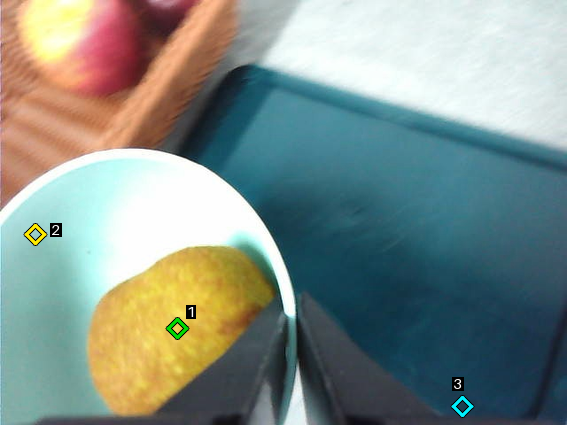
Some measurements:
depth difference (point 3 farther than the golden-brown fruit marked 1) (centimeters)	8.5
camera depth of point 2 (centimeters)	13.2
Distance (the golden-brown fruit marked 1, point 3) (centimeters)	15.8
